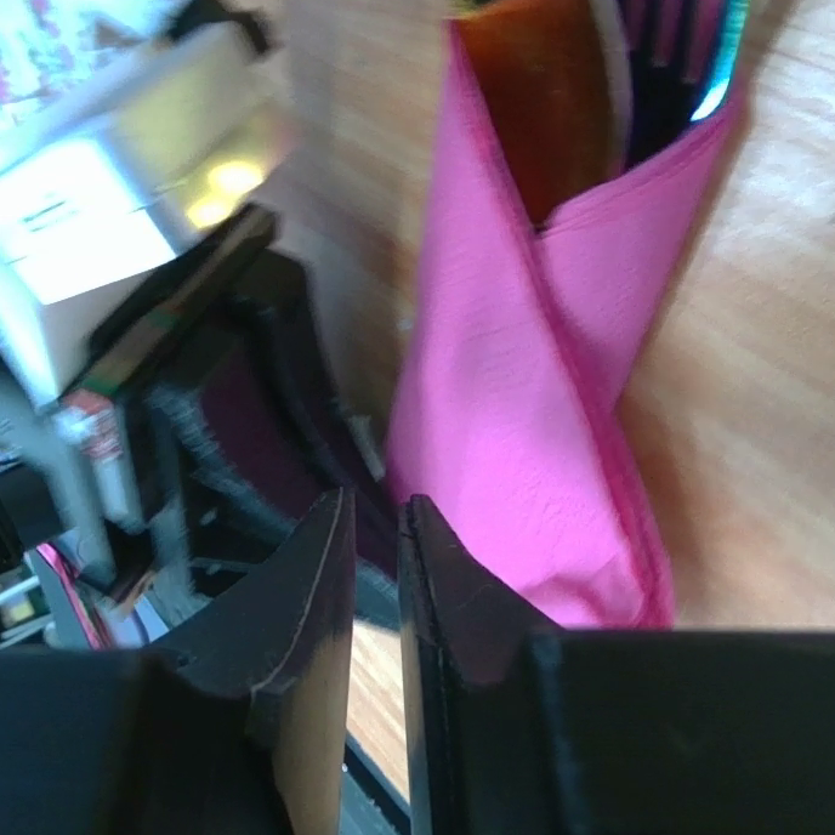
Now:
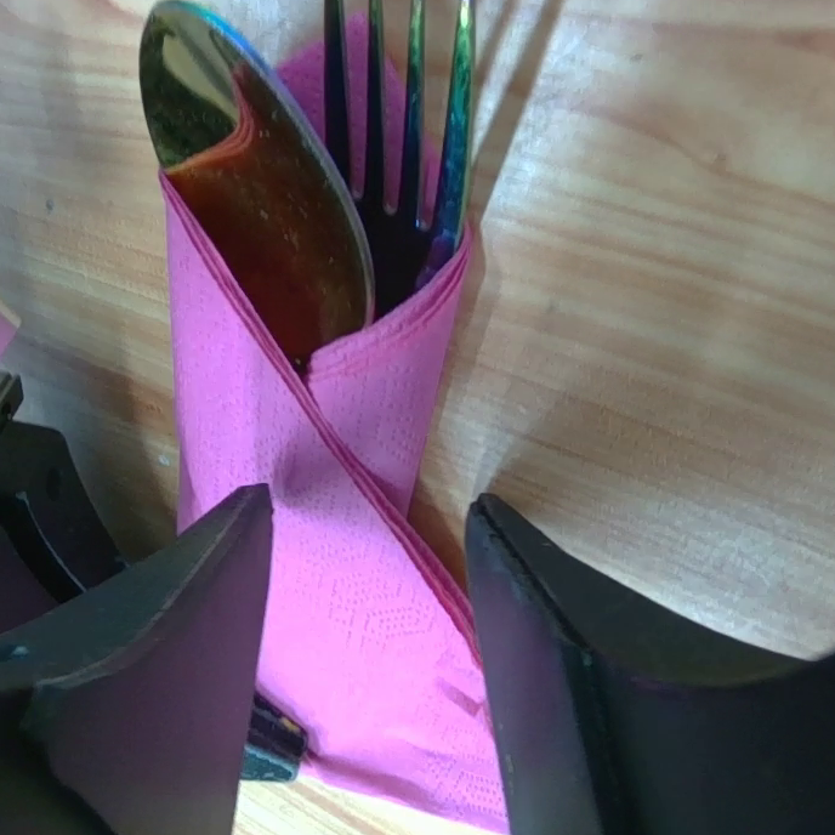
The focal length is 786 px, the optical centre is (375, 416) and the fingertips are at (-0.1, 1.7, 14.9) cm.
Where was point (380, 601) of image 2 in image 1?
[560, 487]
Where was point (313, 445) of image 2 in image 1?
[526, 305]
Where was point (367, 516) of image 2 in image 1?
[559, 392]
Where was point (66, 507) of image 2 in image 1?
[298, 334]
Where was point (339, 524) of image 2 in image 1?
[532, 397]
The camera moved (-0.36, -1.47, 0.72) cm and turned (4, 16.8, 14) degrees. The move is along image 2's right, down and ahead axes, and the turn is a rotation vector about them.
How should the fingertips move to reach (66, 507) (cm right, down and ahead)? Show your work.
Same point in image 1: (298, 334)
Lens distortion: small
Corrected for the turn = (298, 334) rotated by (-4, -16.8, -14) degrees = (42, 437)
Disparity in y = 437 - 507 = -70 px
Pixels from centre = 437 - 416 = 21 px
Depth = (focal length * move down - pixels from centre * move ahead) / disparity = (786 * (-1.47) - 21 * 0.72) / (-70) = (-1155.42 - 15.12) / (-70) = -1170.54 / (-70) = 16.7 cm
Right of the camera = (x - centre x) * depth / focal length = (66 - 375) * 16.7 / 786 = -6.6 cm
Down from the camera = (y - centre y) * depth / focal length = (507 - 416) * 16.7 / 786 = 1.9 cm
Offset = (right, down, depth) - fingertips = (-6.6, 1.9, 16.7) - (-0.1, 1.7, 14.9) = (-6.5, 0.2, 1.8) cm
Would the fingertips close on that exact spot? no
